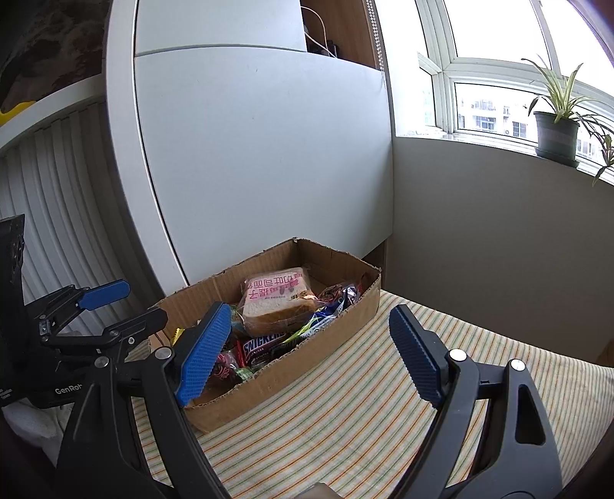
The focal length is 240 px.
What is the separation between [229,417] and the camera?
0.163m

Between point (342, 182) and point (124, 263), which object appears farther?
point (342, 182)

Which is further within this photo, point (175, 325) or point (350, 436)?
point (175, 325)

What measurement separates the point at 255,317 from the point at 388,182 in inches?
22.67

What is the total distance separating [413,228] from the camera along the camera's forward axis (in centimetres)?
68.4

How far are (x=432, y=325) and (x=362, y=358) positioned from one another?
3.83 inches

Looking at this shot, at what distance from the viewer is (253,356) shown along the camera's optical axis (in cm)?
22.2

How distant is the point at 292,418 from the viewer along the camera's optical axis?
0.568 feet

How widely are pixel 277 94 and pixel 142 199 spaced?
0.864 feet

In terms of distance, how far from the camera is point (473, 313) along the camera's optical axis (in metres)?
0.604

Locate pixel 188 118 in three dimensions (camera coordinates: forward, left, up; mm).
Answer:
(251, 157, 163)

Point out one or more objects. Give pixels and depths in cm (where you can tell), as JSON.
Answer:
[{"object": "open cardboard box", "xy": [338, 326], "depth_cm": 21.3}, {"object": "striped cloth", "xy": [365, 415], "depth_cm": 16.8}, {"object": "potted plant", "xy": [557, 131]}, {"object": "white cabinet panel", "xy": [261, 161], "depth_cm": 35.4}, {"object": "bagged bread slice", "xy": [278, 305], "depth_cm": 24.5}]

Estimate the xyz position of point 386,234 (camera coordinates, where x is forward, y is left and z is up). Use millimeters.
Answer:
(727, -252, 23)

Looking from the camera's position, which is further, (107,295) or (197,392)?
(107,295)

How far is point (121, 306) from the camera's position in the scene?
13.38 inches

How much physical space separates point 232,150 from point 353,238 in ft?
1.240

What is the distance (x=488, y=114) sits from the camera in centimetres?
85.6

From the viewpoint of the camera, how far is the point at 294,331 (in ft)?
0.800
